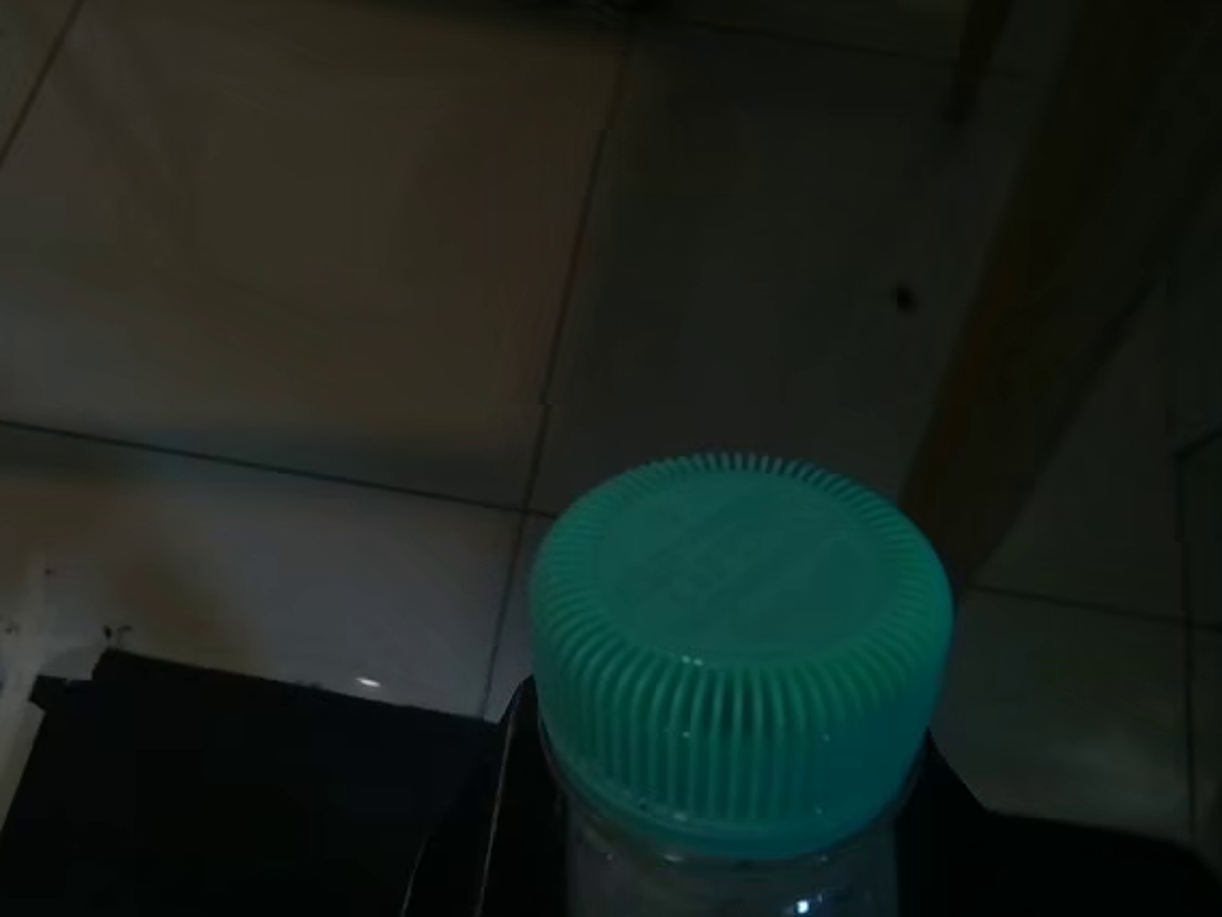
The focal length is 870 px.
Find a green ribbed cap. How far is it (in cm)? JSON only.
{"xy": [743, 610], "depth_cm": 6.4}
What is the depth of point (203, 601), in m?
0.548
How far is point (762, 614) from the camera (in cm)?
6.3
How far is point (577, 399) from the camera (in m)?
0.603
